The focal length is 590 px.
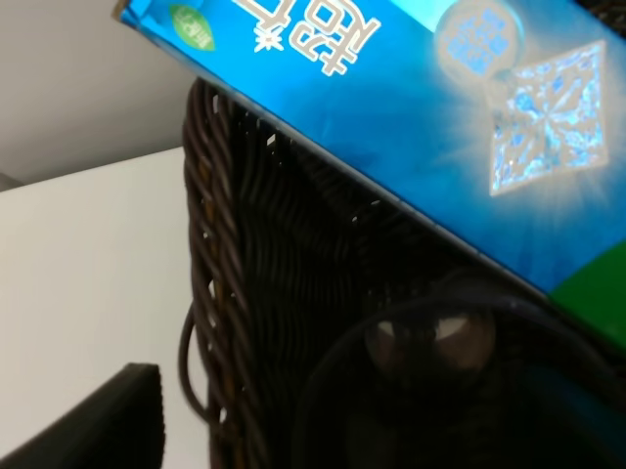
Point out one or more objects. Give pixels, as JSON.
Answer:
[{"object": "box", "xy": [411, 108]}]

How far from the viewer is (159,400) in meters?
0.117

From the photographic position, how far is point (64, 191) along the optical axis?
273 millimetres

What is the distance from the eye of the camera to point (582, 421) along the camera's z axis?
0.308ft

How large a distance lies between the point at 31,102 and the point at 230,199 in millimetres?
176

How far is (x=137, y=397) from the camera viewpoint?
104 mm

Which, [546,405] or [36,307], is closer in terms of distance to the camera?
[546,405]

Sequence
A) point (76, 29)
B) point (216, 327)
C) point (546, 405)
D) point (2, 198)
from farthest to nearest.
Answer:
point (2, 198) → point (76, 29) → point (216, 327) → point (546, 405)

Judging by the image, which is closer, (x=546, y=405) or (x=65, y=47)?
(x=546, y=405)

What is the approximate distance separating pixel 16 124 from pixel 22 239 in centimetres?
5.4

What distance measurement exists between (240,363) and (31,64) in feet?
0.618

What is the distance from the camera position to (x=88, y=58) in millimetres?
252

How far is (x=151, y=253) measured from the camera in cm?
25.6

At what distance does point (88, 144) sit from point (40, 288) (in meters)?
0.075

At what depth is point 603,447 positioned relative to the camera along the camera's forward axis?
3.40 inches

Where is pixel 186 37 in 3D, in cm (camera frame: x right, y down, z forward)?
(-2.6, -4.0, 11.8)

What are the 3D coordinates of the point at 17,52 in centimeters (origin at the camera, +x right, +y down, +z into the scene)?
(-12.4, -7.6, 24.5)

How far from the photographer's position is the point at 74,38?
9.55 inches
